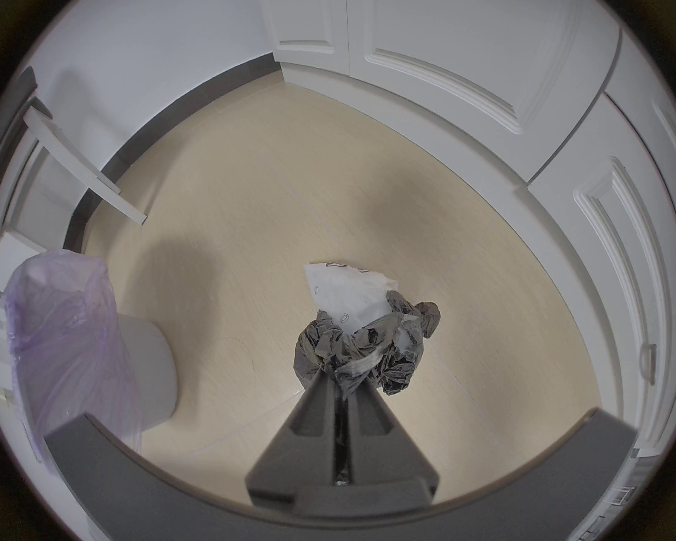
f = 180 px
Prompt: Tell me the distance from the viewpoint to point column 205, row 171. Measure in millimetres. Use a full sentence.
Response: The z-distance from the camera to point column 205, row 171 is 333 millimetres.

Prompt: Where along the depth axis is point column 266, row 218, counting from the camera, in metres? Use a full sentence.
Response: The estimated depth of point column 266, row 218 from the camera is 0.276 metres.

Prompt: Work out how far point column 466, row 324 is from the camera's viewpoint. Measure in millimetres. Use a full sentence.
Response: Looking through the camera, point column 466, row 324 is about 209 millimetres away.

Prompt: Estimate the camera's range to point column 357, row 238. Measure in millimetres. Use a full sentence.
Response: Point column 357, row 238 is at a depth of 255 millimetres.

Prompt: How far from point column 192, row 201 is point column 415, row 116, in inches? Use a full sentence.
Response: Taking depth into account, point column 415, row 116 and point column 192, row 201 are 18.3 inches apart.

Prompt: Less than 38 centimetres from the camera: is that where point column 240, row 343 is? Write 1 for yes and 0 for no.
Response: 1

